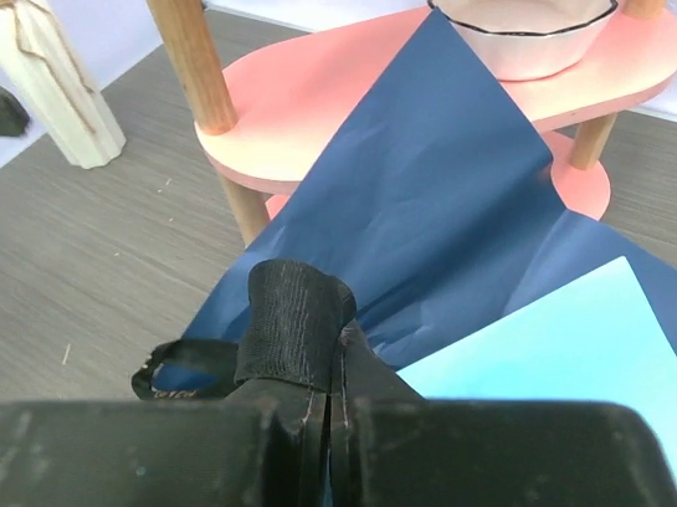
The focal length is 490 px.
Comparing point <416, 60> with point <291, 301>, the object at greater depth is point <416, 60>.
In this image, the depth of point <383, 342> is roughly 43 cm.
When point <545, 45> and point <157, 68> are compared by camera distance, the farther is point <157, 68>.
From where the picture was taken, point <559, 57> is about 35 cm away.
